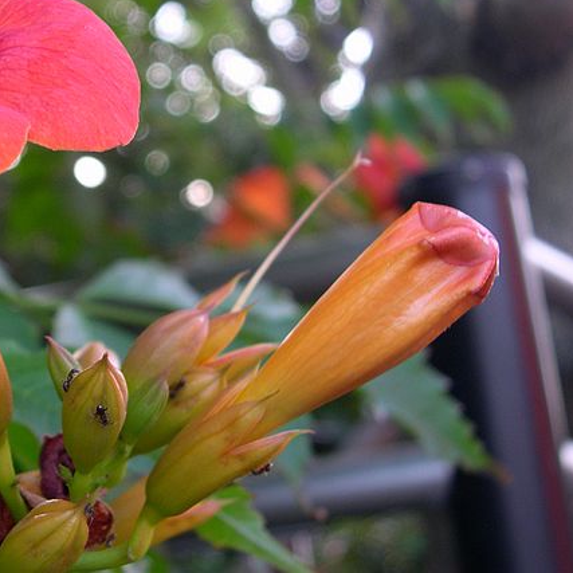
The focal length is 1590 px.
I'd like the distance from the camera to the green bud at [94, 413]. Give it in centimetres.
Around 19.6 cm.
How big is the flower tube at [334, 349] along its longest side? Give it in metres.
Around 0.055 m.
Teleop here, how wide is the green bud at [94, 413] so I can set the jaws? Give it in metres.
Around 0.008 m.
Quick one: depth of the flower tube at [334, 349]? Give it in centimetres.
Around 20.5 cm.
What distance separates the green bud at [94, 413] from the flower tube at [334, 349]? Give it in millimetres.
Around 33 mm.
